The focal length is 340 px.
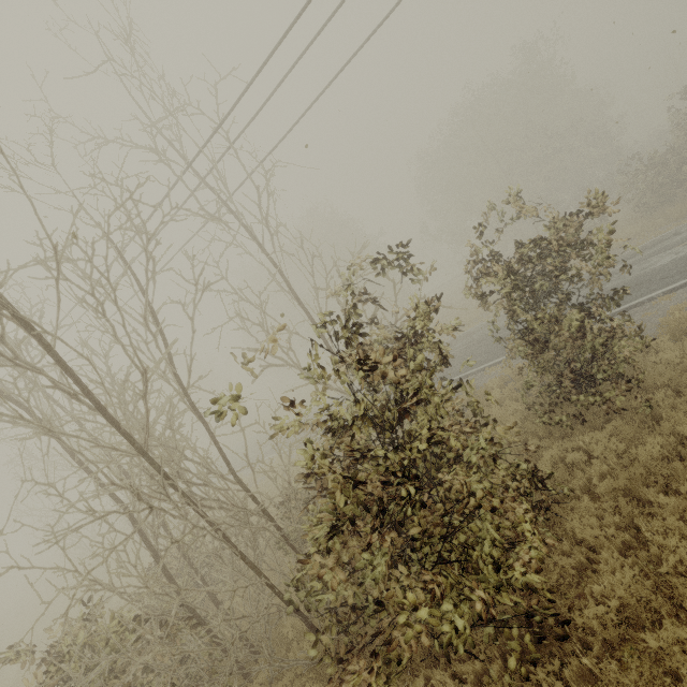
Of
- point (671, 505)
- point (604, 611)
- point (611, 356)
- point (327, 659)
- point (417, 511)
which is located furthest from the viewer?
point (611, 356)

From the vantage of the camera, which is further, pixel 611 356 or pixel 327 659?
pixel 611 356

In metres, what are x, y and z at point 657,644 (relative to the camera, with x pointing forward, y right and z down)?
(3.75, 3.43, 3.29)

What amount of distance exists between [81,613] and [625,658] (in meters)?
8.41

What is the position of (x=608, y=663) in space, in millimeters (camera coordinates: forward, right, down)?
(4004, 3084, 3735)

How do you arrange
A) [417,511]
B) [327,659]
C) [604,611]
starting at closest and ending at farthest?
[417,511], [604,611], [327,659]

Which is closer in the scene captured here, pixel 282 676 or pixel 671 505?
pixel 671 505

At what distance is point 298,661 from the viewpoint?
5.77m

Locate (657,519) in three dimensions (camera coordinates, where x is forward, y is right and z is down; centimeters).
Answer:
(530, 484, 271)

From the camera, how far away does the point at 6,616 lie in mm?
23578

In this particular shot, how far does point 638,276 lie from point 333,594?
15.9 metres

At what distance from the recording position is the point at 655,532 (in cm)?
495

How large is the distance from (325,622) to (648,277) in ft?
51.0

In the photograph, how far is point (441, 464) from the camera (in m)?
4.74

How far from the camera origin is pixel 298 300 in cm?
959

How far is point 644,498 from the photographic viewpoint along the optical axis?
18.9 feet

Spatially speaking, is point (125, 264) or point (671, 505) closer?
point (671, 505)

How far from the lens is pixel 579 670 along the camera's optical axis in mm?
4246
